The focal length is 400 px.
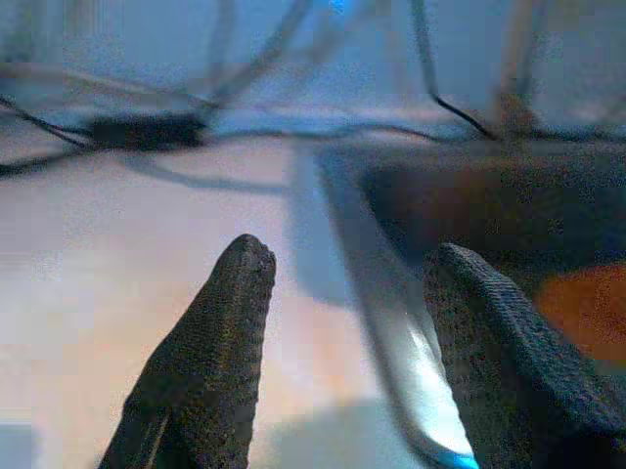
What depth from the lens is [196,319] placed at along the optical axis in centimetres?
7.2

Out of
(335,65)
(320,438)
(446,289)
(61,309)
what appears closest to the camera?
(446,289)

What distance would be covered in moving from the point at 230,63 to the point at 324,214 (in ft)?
0.952

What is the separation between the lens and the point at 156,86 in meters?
0.485

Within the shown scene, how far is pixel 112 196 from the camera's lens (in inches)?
12.81

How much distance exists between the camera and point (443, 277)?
9.1 centimetres

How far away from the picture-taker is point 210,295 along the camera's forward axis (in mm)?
77

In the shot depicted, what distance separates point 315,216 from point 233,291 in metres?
0.227

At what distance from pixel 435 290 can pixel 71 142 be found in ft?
1.543

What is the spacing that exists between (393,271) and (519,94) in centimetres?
39.7

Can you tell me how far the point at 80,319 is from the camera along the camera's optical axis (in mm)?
189

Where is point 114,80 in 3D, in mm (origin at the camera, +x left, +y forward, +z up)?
(246, 479, 194)

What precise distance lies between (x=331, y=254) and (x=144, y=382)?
0.615ft

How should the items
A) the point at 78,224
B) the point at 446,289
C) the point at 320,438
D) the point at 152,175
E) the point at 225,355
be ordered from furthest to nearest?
1. the point at 152,175
2. the point at 78,224
3. the point at 320,438
4. the point at 446,289
5. the point at 225,355

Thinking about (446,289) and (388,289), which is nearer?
(446,289)

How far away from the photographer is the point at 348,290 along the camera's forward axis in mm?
209

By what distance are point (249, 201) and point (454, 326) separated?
0.851 ft

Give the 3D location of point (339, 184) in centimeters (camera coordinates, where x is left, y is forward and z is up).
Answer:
(-2.3, 37.3, 5.1)

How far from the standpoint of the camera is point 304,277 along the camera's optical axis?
8.73 inches

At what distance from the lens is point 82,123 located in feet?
1.499

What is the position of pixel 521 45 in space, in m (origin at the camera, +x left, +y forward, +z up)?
(-0.254, 0.481, 0.239)

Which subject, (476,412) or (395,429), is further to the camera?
(395,429)

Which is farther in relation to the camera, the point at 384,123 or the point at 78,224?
the point at 384,123
